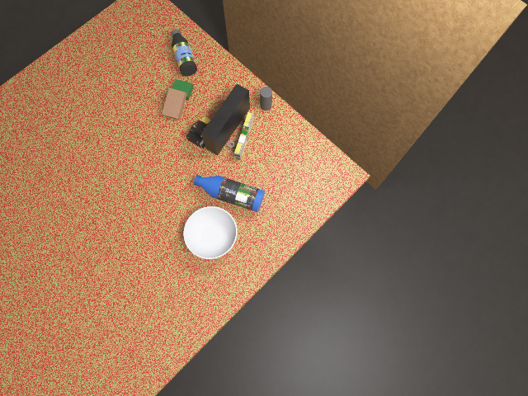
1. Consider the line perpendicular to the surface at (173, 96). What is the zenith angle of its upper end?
17 deg.
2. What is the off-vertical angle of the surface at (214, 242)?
89 deg.
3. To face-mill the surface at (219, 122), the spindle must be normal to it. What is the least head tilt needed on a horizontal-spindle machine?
89 deg.
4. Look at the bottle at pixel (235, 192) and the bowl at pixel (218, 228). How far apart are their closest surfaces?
0.027 metres.
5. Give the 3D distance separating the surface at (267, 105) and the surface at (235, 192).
0.295 metres.
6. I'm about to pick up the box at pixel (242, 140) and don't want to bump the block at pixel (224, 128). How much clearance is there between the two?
0.013 metres.
